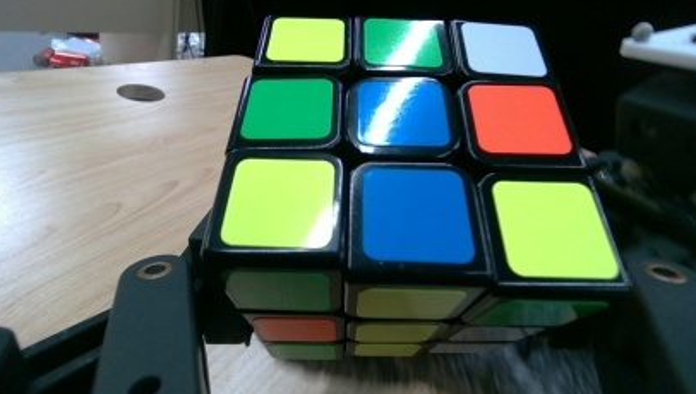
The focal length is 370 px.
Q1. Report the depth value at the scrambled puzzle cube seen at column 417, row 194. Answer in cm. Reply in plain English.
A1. From where the picture was taken, the scrambled puzzle cube seen at column 417, row 194 is about 6.9 cm away.

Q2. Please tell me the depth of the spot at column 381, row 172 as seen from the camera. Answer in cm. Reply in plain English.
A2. From the lens, the spot at column 381, row 172 is about 7.1 cm away.

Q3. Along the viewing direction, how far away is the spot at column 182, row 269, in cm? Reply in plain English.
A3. The camera sees the spot at column 182, row 269 at a depth of 7.6 cm.

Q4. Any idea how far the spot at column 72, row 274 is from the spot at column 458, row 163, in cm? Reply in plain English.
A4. As the crow flies, the spot at column 72, row 274 to the spot at column 458, row 163 is 22.9 cm.

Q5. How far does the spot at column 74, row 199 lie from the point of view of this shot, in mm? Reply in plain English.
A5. The spot at column 74, row 199 is at a depth of 255 mm.

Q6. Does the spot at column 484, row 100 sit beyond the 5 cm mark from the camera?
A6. yes

